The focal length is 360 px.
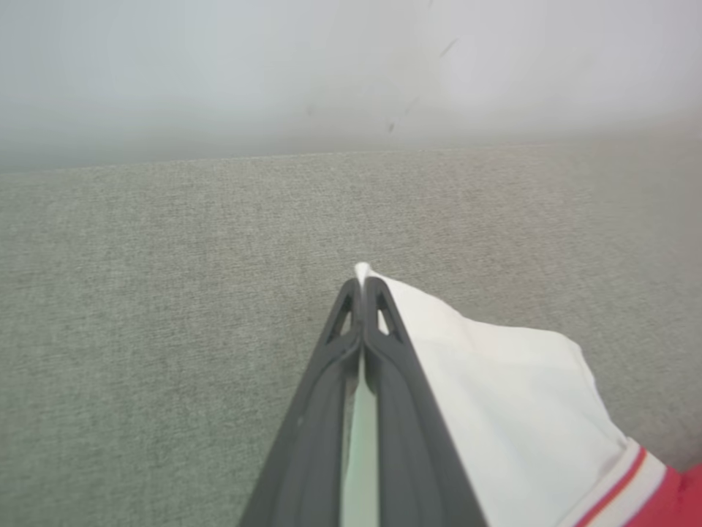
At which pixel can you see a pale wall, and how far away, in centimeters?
(327, 66), 30.4 centimeters

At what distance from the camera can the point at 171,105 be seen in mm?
292

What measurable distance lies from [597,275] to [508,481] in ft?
0.450

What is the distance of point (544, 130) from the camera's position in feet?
1.512

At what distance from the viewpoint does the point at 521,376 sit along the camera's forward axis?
16.0 cm

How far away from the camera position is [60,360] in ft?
0.415

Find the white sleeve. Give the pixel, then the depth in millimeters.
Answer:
[489, 365], 159 millimeters

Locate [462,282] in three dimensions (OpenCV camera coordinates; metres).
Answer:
(0.058, 0.010, 0.182)

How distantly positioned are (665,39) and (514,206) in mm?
366

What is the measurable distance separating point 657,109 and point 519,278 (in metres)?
0.514

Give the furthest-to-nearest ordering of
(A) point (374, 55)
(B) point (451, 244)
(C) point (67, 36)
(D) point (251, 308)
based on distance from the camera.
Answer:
(A) point (374, 55), (C) point (67, 36), (B) point (451, 244), (D) point (251, 308)

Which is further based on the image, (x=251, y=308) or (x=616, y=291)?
(x=616, y=291)

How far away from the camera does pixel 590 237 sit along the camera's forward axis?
22.5 cm

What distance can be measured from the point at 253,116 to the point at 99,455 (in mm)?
288

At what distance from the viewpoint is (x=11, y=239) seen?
0.495ft

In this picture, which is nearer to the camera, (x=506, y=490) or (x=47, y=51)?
(x=506, y=490)

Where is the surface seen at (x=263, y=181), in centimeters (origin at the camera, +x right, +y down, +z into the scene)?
(-4.9, -4.6, 19.9)

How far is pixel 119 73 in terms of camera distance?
25.9cm

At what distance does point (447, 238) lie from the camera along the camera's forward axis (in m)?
0.199
